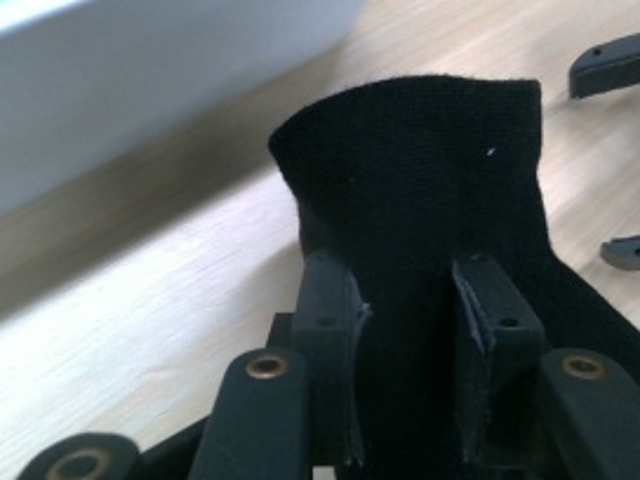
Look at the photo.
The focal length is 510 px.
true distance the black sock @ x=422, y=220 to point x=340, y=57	122 mm
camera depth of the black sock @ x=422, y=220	92 mm
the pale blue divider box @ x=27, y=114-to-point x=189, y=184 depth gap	60 mm
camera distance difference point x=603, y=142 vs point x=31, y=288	70 mm
